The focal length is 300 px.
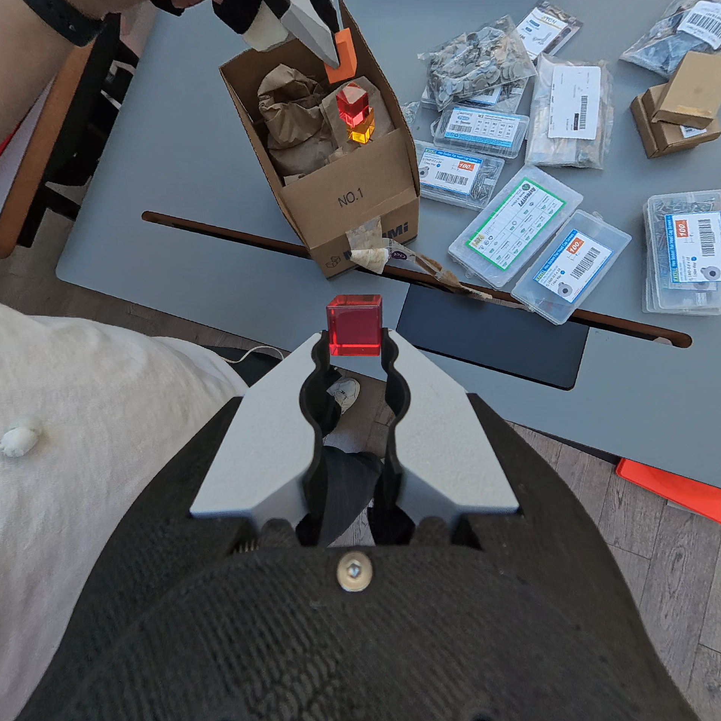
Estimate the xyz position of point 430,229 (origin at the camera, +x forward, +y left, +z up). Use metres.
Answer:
(0.477, -0.110, 0.207)

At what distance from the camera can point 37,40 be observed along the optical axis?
0.232 m

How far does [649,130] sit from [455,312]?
1.183 ft

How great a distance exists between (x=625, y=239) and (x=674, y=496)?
100.4cm

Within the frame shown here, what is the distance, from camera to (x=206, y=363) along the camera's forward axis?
0.359 m

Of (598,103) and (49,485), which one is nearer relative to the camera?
(49,485)

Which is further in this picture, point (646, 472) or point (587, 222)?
point (646, 472)

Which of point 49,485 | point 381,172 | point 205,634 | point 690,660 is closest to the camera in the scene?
point 205,634

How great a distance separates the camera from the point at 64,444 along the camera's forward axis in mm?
186

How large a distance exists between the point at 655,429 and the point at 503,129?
18.37 inches

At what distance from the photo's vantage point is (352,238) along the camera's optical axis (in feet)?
1.252

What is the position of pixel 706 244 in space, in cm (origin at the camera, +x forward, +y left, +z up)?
(37.4, -42.5, 14.3)

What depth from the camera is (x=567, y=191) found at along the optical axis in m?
0.431

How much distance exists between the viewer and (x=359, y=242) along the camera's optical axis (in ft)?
1.257

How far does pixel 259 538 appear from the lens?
0.211ft

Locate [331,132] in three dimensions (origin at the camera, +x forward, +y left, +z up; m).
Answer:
(0.420, 0.041, 0.316)

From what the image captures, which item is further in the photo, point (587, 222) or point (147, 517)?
point (587, 222)

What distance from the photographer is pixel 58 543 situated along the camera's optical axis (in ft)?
0.532

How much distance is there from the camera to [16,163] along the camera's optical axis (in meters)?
0.515

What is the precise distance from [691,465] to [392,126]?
551 mm

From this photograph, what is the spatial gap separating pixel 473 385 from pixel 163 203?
2.141 feet

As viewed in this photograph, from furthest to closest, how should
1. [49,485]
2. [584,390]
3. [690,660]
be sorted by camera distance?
[690,660] > [584,390] > [49,485]

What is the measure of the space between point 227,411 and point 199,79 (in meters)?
0.819
